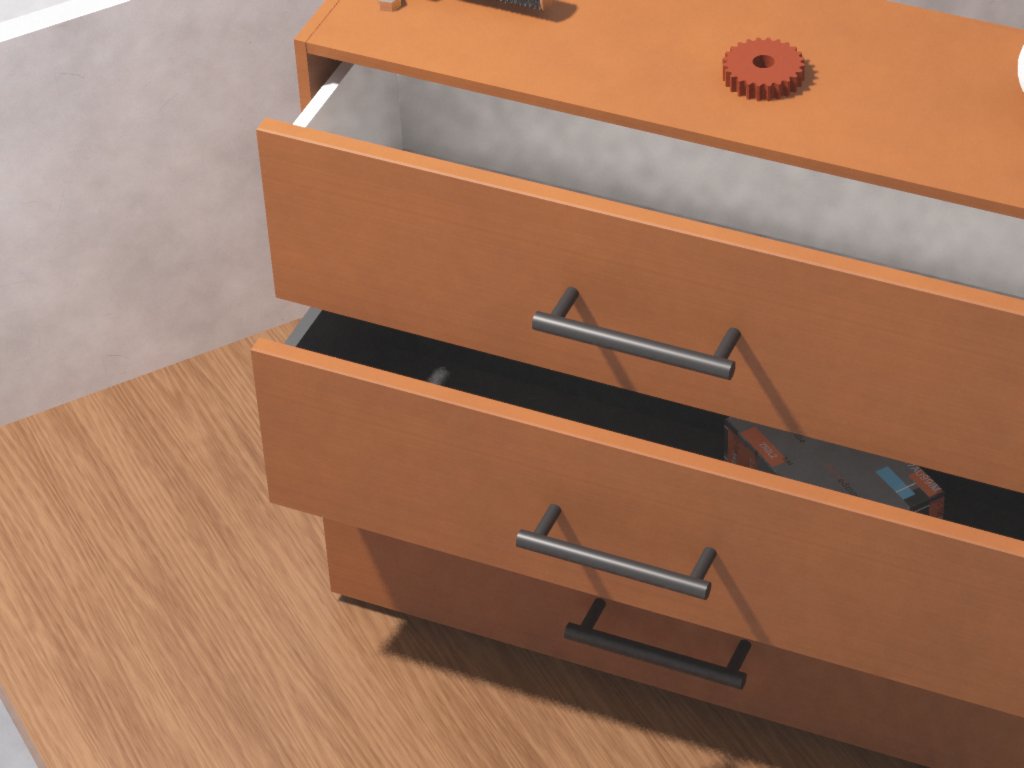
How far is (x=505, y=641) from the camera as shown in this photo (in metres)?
2.04

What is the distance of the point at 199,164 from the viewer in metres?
2.18

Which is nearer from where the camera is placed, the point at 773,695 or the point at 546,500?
the point at 546,500

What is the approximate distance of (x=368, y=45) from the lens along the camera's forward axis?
6.022ft

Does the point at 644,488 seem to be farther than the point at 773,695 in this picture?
No

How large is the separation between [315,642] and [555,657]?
0.529 ft

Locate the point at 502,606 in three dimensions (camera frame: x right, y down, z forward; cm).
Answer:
(-0.6, 14.4, 202.2)

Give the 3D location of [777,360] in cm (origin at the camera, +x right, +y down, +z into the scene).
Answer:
(14.8, -1.3, 174.4)

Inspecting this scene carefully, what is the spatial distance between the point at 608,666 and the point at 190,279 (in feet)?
1.47

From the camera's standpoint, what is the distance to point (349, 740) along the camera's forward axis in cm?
200.0

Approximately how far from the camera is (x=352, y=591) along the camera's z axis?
207.6cm

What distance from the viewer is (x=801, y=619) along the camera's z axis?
5.966ft

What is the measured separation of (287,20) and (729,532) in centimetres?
55.4

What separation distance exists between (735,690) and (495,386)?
0.25 metres

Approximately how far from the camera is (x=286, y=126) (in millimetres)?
1796

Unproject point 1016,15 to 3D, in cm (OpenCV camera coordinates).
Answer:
(40.1, -29.3, 248.4)

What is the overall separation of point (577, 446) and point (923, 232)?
9.71 inches

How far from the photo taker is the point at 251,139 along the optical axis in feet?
7.17

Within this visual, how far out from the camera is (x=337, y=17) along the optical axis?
6.095ft

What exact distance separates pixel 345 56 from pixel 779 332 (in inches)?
12.32
